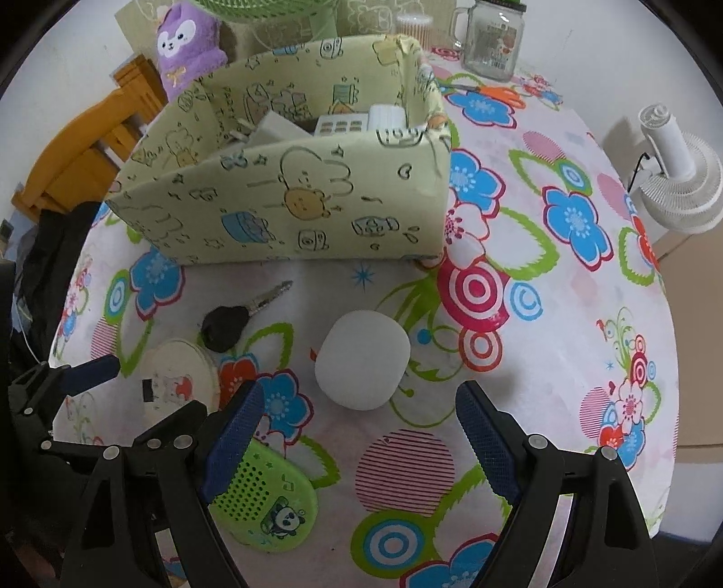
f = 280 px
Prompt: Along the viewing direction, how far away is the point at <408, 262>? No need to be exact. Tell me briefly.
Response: Approximately 18cm.

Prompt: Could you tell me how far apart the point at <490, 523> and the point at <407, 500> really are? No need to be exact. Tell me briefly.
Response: Approximately 6cm.

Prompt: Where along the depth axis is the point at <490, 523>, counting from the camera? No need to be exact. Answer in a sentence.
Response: The depth is 12cm.

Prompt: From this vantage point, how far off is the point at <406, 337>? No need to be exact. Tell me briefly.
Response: 15cm, roughly.

